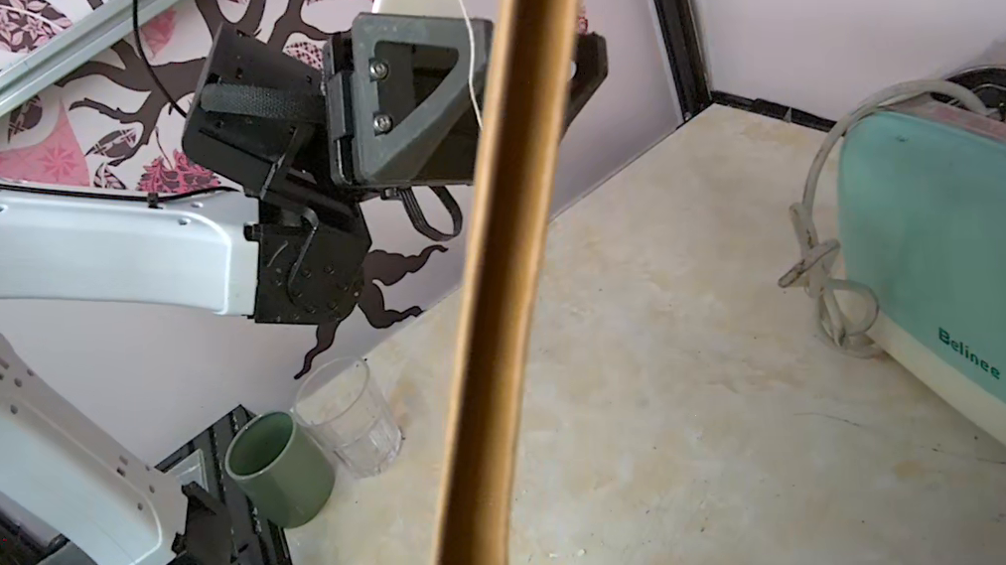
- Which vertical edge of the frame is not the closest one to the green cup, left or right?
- Right
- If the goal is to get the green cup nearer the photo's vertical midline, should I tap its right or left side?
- Left
